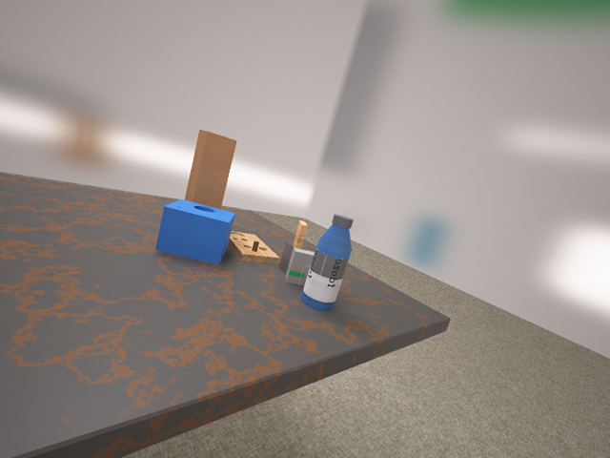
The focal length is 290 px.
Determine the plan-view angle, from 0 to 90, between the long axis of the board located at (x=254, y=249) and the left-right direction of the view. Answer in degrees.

60 degrees.

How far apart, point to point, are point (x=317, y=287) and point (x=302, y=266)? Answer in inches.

3.2in.

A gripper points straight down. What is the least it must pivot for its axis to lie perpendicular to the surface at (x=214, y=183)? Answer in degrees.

90 degrees.

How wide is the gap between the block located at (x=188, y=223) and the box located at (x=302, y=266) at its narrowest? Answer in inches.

4.6in.

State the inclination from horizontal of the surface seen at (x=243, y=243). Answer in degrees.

1 degree.

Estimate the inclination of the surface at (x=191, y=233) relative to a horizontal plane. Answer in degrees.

90 degrees.

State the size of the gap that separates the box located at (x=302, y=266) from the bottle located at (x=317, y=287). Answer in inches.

1.2in.

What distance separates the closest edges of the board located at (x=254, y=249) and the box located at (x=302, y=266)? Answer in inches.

2.5in.

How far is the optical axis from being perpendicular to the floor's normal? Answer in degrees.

10 degrees.

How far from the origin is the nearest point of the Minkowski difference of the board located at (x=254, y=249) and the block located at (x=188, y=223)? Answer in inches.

0.5in.

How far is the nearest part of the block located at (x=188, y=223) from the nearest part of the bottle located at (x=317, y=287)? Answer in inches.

6.0in.

